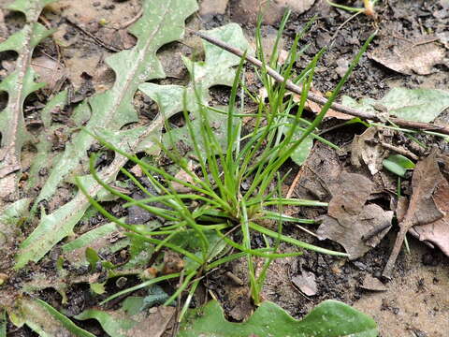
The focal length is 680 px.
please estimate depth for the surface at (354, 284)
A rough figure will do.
approx. 23 centimetres
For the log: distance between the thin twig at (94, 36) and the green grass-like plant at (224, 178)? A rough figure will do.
approx. 9 centimetres
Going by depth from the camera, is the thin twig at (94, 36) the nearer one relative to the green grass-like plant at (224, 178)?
no
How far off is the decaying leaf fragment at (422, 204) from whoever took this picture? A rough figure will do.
approx. 23 centimetres
